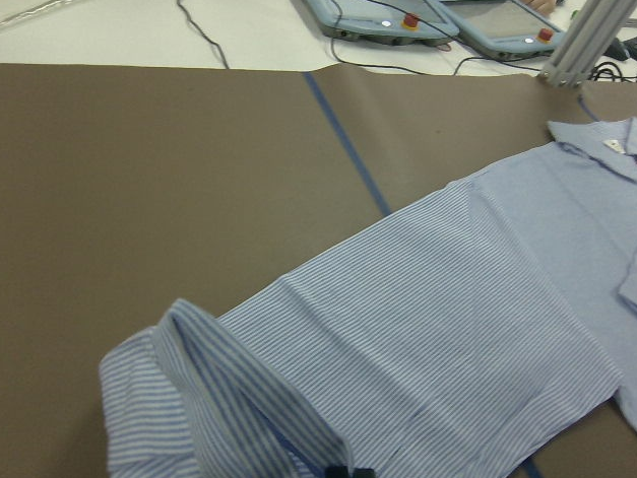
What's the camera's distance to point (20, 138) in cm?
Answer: It's 36.8 centimetres away.
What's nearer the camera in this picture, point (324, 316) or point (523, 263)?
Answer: The nearer one is point (324, 316).
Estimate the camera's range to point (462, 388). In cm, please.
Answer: I'd estimate 32.2 centimetres.
